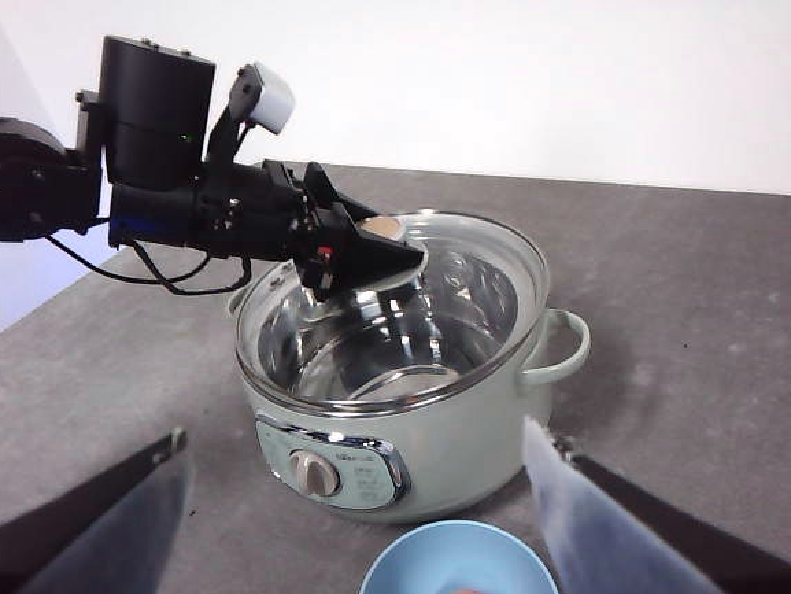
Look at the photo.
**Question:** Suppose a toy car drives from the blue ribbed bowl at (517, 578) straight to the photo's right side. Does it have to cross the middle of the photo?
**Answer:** no

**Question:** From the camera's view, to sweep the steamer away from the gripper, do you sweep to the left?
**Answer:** no

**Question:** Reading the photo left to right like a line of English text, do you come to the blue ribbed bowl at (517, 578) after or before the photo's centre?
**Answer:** after

